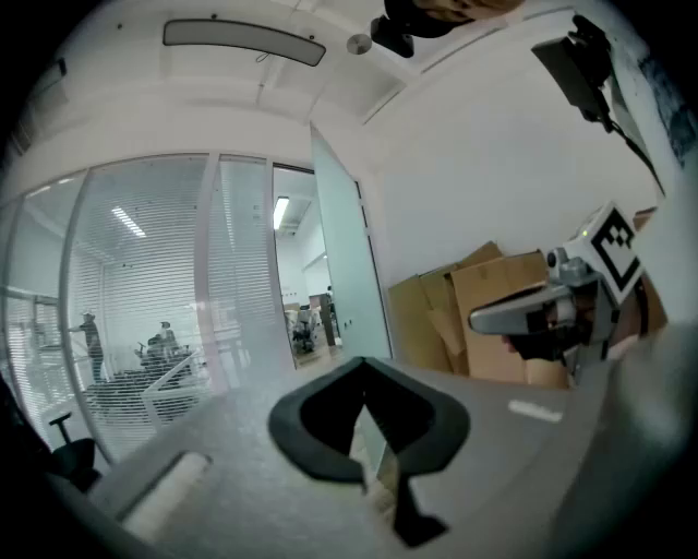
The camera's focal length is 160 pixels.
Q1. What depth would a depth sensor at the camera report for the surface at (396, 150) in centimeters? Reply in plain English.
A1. 143.2 cm, roughly.

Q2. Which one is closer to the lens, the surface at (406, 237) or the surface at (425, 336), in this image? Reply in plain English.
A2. The closer one is the surface at (425, 336).

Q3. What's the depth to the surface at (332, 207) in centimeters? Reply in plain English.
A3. I'd estimate 86.7 cm.

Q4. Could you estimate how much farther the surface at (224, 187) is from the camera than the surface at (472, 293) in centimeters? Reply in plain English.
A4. The surface at (224, 187) is farther by 11.7 cm.

